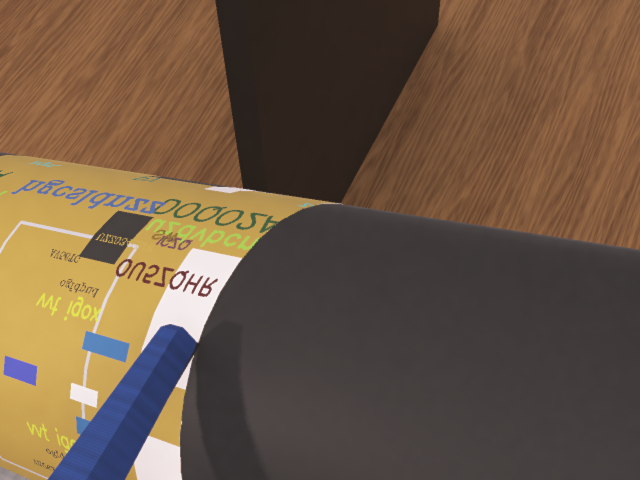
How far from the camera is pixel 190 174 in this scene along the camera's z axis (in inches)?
71.15

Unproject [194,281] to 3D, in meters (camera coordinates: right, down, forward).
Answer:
(-0.026, 0.009, 0.210)

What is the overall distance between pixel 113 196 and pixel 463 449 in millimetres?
118

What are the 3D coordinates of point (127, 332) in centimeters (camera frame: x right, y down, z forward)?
(-4.1, 2.0, 21.3)

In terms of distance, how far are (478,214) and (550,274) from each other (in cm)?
157.9

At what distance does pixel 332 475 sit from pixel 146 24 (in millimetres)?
1940

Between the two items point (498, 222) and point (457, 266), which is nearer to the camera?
point (457, 266)

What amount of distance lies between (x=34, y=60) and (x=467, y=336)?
193.3 centimetres

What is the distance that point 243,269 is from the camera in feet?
0.678

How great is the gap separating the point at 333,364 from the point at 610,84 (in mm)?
1831

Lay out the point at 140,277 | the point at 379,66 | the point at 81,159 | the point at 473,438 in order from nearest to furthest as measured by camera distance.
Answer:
the point at 473,438, the point at 140,277, the point at 379,66, the point at 81,159

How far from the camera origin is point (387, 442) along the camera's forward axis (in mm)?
174

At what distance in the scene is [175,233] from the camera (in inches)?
8.81

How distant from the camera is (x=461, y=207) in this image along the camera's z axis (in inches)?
68.89

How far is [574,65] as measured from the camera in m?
1.933

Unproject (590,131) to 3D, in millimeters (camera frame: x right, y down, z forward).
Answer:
(494, -198, 1839)

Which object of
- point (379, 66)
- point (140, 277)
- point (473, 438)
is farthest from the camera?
point (379, 66)

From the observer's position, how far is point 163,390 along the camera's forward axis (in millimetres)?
191

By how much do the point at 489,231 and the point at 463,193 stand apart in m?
1.581

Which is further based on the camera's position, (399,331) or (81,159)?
(81,159)

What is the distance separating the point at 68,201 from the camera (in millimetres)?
249

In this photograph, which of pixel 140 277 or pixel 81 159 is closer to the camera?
pixel 140 277

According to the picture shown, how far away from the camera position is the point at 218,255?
0.213m
